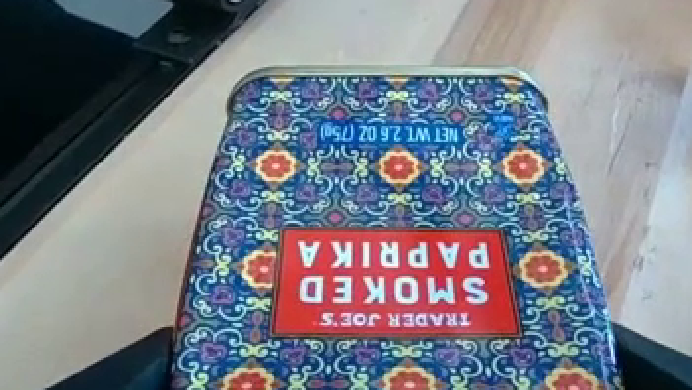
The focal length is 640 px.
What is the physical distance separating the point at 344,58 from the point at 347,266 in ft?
0.407

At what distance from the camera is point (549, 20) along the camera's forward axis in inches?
8.76

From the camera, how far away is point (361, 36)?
218 mm

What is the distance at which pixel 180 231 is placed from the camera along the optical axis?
0.162 meters

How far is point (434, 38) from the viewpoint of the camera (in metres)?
0.217

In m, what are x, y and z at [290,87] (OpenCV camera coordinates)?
(-0.011, -0.020, 0.125)

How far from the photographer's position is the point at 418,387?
84 millimetres

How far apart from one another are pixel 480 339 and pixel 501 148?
0.040m

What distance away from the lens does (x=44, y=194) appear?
0.563 ft

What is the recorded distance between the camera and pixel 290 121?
0.120 meters

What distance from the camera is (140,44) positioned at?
217 millimetres

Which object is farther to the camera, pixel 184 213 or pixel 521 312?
pixel 184 213

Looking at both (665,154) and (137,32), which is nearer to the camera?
(665,154)

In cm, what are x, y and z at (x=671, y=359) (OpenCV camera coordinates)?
(4.6, 2.3, 8.9)

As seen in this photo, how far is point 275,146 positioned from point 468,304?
0.045m

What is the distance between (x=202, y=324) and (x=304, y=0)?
166mm

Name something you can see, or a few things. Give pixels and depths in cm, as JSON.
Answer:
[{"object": "smoked paprika tin", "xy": [399, 302], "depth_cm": 9.4}]

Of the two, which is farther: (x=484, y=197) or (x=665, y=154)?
(x=665, y=154)
